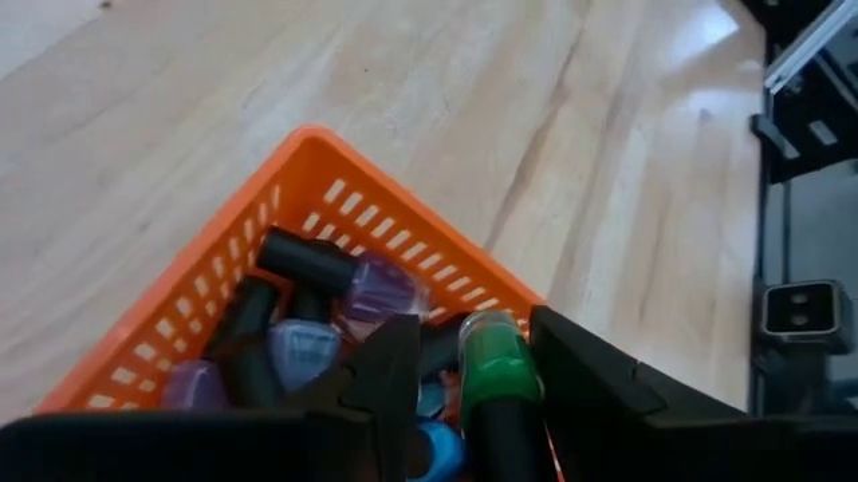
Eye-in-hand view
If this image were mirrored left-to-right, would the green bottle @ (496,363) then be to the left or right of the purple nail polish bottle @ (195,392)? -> left
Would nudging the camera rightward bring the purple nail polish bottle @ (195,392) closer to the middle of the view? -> no
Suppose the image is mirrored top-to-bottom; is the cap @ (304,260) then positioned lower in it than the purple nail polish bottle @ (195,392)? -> yes
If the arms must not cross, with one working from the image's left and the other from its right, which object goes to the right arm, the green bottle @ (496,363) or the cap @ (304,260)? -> the green bottle
